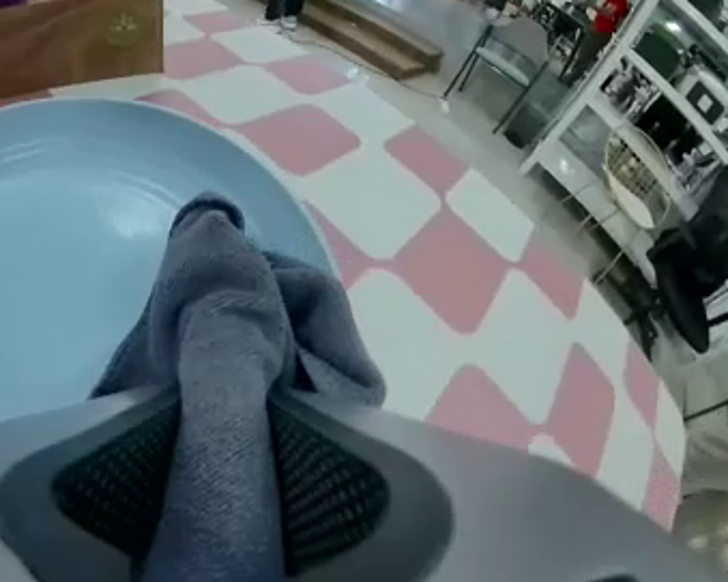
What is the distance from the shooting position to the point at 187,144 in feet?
0.450

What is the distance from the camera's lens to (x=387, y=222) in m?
0.211

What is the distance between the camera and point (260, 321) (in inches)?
3.92

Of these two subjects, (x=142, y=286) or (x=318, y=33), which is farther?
(x=318, y=33)

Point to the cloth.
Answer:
(224, 331)

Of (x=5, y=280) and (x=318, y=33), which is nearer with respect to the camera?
(x=5, y=280)

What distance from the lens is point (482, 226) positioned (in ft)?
0.830

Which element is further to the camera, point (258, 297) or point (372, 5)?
point (372, 5)

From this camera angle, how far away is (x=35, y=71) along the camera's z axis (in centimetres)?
11.4

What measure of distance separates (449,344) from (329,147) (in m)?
0.152

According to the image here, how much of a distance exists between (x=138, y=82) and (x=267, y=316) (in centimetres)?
22.8

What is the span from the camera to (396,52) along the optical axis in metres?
2.207

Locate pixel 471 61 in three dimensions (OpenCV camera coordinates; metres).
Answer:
(0.934, -1.634, 2.182)

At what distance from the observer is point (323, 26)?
212.5cm

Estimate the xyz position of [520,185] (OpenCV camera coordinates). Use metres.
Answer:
(1.042, -0.626, 2.103)

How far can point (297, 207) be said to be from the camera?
143mm

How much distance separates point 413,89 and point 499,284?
2.435 meters

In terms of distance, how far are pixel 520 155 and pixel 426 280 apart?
259.9cm
